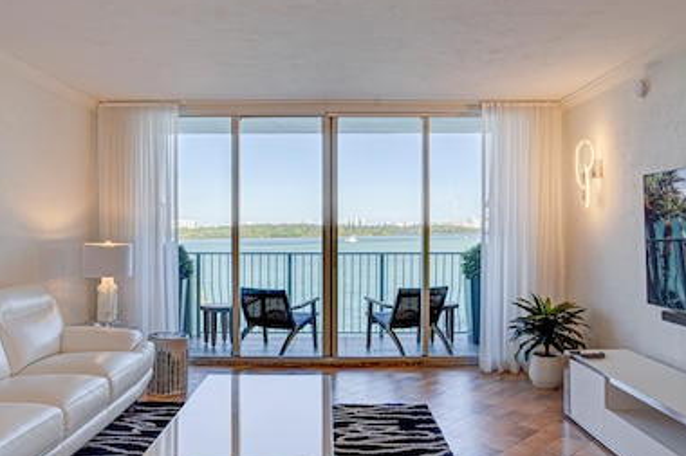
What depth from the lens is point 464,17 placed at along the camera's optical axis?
10.5ft

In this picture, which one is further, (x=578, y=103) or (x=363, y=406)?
(x=578, y=103)

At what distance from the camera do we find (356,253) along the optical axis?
5.98 meters

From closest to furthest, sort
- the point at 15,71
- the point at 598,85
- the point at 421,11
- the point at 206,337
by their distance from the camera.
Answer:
the point at 421,11
the point at 15,71
the point at 598,85
the point at 206,337

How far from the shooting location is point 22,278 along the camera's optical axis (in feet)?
13.2

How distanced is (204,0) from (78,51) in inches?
50.8

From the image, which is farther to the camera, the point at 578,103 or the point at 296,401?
the point at 578,103

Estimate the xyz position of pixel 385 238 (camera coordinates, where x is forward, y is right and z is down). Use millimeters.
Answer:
(5753, 393, 101)

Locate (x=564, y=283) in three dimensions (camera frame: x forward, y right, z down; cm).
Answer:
(551, 197, 50)

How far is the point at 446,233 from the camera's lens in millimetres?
5726

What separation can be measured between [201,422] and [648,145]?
332 centimetres

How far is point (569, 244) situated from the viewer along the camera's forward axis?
545 cm

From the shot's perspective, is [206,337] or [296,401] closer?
[296,401]

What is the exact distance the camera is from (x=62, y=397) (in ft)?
9.43

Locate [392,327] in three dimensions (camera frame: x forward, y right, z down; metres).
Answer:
(5.47, 0.44, 0.91)

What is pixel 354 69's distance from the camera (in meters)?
4.22

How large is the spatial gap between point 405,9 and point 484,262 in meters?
2.97

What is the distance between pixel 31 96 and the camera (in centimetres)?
413

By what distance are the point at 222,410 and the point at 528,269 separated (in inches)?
133

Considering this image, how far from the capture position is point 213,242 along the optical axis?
5591 mm

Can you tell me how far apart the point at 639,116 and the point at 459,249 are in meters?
2.17

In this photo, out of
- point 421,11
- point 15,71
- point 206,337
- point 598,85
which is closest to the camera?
point 421,11

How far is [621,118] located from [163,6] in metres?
3.31
